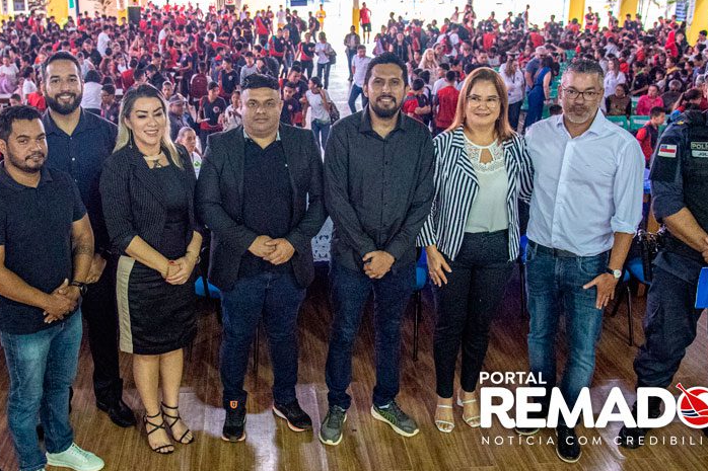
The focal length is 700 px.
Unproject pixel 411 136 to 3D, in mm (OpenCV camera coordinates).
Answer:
(244, -429, 3044)

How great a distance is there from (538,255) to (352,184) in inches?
34.8

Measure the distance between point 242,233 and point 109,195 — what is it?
22.5 inches

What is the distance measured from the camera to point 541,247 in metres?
3.18

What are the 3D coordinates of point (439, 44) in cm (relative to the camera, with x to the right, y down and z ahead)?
(164, -371, 1362)

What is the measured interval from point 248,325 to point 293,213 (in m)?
0.54

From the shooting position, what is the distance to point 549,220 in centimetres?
310

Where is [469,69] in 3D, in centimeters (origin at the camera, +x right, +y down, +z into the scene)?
(212, -309, 1313)

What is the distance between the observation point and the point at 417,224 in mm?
3092

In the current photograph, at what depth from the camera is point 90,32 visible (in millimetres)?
17355

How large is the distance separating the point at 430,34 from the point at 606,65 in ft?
25.3

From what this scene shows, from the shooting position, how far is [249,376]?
3.86 metres

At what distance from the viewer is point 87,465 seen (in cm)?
302

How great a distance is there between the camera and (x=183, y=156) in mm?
3010

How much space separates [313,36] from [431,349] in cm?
1687

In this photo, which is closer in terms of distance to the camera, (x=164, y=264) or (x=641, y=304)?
(x=164, y=264)

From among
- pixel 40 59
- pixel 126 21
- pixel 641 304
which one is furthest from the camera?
pixel 126 21

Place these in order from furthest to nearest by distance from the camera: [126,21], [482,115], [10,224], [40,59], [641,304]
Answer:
[126,21], [40,59], [641,304], [482,115], [10,224]

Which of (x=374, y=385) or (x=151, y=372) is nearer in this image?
(x=151, y=372)

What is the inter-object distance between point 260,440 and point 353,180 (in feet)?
4.23

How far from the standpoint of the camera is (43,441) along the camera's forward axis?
3187mm

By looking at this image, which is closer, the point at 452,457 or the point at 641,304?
the point at 452,457

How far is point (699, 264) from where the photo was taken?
317cm
